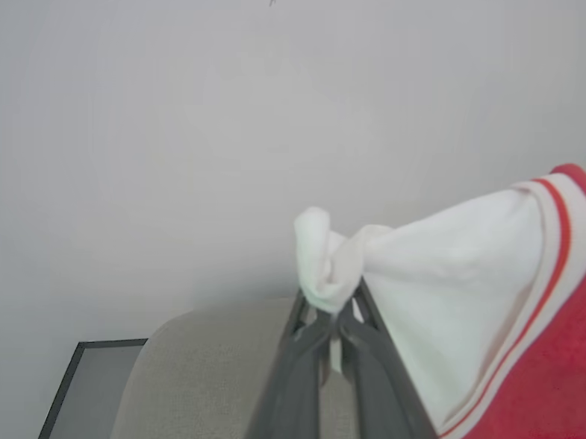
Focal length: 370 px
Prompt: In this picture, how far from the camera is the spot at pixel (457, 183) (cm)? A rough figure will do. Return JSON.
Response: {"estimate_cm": 48}

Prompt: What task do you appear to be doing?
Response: Picking up or handling cloth

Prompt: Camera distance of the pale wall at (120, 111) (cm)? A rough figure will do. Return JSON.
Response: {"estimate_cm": 44}

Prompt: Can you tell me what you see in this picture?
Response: My dark gripper is holding a piece of white and red fabric in front of a pale wall, with a rounded grey-beige surface below.

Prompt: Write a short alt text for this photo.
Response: A gripper pinching white and red cloth near a plain wall.

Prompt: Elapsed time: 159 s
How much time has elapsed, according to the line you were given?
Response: 159 seconds

